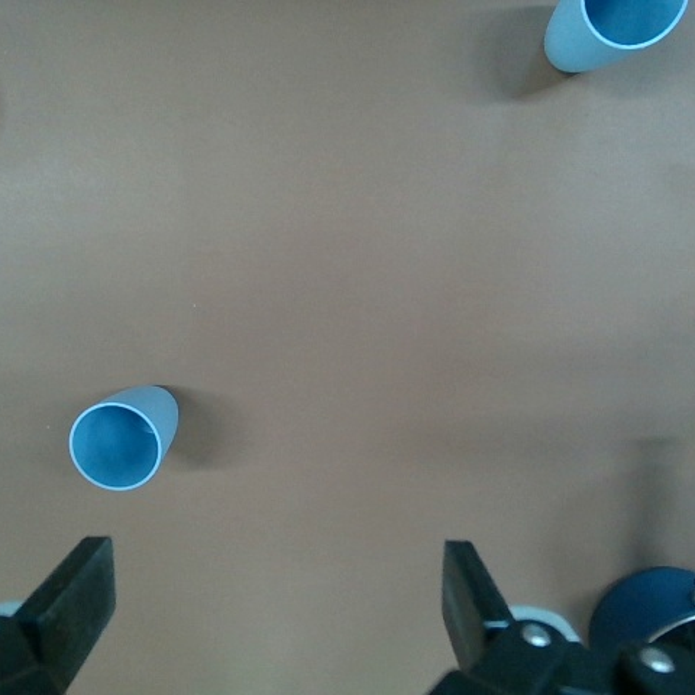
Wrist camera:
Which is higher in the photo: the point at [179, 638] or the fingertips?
the fingertips

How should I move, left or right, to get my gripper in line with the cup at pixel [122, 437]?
left

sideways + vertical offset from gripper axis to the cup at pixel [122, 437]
left 17.5 cm, then down 6.7 cm

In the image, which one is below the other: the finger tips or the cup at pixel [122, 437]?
the finger tips

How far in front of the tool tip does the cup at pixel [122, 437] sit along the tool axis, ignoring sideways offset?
about 36.7 cm

